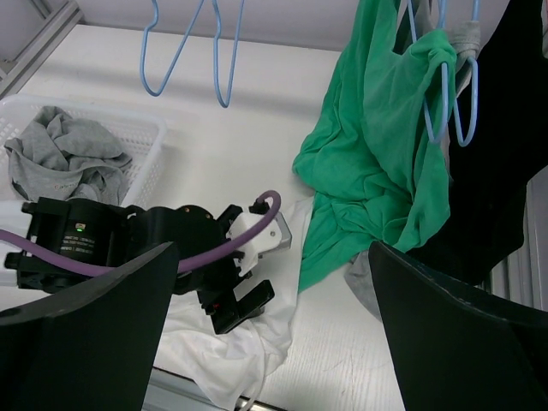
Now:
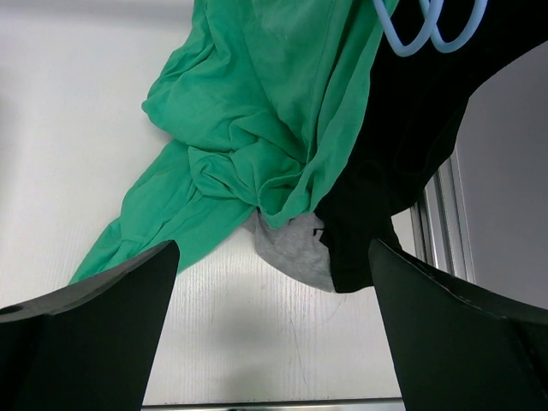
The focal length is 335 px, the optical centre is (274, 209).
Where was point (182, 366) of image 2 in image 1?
[255, 366]
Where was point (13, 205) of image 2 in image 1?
hidden
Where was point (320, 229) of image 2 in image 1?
hidden
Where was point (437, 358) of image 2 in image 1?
on the gripper
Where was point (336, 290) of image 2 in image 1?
hidden
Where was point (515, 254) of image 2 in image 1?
out of view
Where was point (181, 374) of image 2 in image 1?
[253, 372]
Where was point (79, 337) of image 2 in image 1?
on the gripper
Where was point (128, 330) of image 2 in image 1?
on the gripper
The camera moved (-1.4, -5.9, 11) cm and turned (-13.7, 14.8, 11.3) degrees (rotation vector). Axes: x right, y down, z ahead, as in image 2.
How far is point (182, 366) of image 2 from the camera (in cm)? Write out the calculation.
In image 1: (255, 366)
Lens distortion: small
Without the rotation = (255, 366) rotated by (13.7, -14.8, -11.3) degrees = (193, 289)
Disparity in y = 289 - 366 = -77 px
Pixels from centre = 289 - 209 = 80 px
Depth = (focal length * move down - pixels from centre * move ahead) / disparity = (335 * (-5.9) - 80 * 11) / (-77) = (-1976.5 - 880) / (-77) = -2856.5 / (-77) = 37.1 cm
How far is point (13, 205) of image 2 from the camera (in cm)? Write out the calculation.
In image 1: hidden, so can't triangulate
Estimated depth ≈ 39.9 cm
